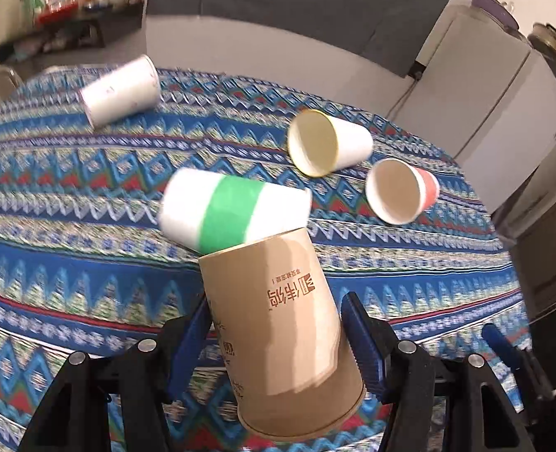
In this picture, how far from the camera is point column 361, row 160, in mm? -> 299 millimeters
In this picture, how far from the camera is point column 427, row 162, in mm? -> 426 millimeters
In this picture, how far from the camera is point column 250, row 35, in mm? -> 806 millimeters
